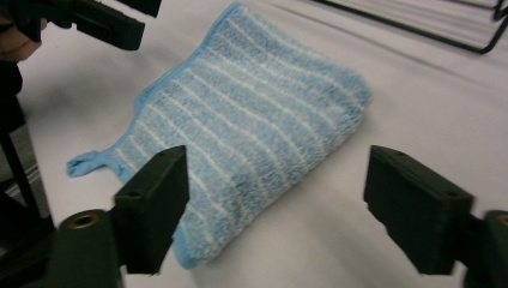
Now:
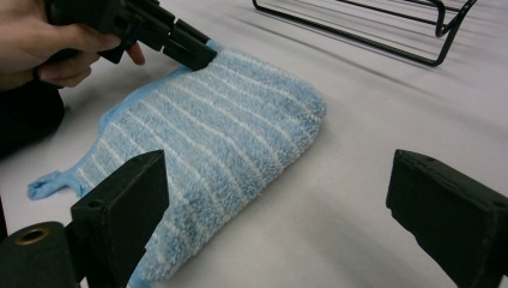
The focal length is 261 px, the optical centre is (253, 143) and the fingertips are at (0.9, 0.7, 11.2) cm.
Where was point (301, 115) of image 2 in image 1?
[346, 103]
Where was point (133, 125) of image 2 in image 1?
[171, 107]
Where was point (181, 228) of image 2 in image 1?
[229, 210]
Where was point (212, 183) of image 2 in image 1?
[259, 167]
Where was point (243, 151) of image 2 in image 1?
[289, 137]
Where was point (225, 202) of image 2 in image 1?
[270, 186]
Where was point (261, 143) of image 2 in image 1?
[307, 130]
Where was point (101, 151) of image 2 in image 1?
[139, 133]
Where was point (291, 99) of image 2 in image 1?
[336, 86]
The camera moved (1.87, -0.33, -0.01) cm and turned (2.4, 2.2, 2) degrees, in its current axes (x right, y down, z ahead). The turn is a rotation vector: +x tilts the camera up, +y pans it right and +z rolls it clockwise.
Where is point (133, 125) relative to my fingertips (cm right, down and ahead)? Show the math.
Match in image 1: (171, 107)
Lens distortion: small
Corrected for the turn = (171, 107) rotated by (-2.4, -2.2, -2) degrees = (159, 121)
Shift in x = 159 - 133 = 26 px
Pixels from centre = 159 - 253 = -94 px
Depth = (focal length * move right - pixels from centre * move ahead) / shift = (261 * 1.87 - (-94) * (-0.01)) / 26 = (488.07 - 0.94) / 26 = 487.13 / 26 = 18.7 cm
Right of the camera = (x - centre x) * depth / focal length = (133 - 253) * 18.7 / 261 = -8.6 cm
Down from the camera = (y - centre y) * depth / focal length = (125 - 143) * 18.7 / 261 = -1.3 cm
From the fingertips = (right, down, depth) - fingertips = (-8.6, -1.3, 18.7) - (0.9, 0.7, 11.2) = (-9.5, -2.0, 7.5) cm
Would the fingertips close on that exact spot? no
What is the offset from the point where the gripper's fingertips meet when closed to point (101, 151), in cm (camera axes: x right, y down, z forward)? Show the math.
Match in image 1: (139, 133)
Lens distortion: small
Corrected for the turn = (139, 133) rotated by (-2.4, -2.2, -2) degrees = (127, 148)
Shift in x = 127 - 101 = 26 px
Pixels from centre = 127 - 253 = -126 px
Depth = (focal length * move right - pixels from centre * move ahead) / shift = (261 * 1.87 - (-126) * (-0.01)) / 26 = (488.07 - 1.26) / 26 = 486.81 / 26 = 18.7 cm
Right of the camera = (x - centre x) * depth / focal length = (101 - 253) * 18.7 / 261 = -10.9 cm
Down from the camera = (y - centre y) * depth / focal length = (151 - 143) * 18.7 / 261 = 0.6 cm
From the fingertips = (right, down, depth) - fingertips = (-10.9, 0.6, 18.7) - (0.9, 0.7, 11.2) = (-11.8, -0.1, 7.5) cm
Would the fingertips close on that exact spot? no
